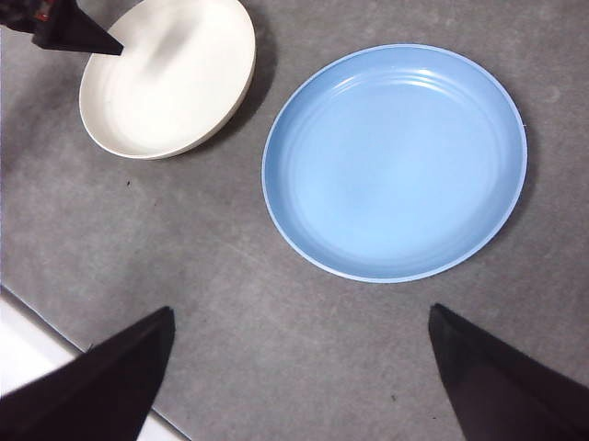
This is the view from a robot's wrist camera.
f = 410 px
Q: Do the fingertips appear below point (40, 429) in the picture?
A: No.
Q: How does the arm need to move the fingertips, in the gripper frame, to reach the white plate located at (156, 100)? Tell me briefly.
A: Move 14.9 centimeters to the left, 3.1 centimeters up and 34.0 centimeters forward.
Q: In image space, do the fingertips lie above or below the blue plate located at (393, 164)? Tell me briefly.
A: In the picture, the fingertips are below the blue plate located at (393, 164).
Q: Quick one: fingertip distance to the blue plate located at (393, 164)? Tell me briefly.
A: Distance is 23.9 centimeters.
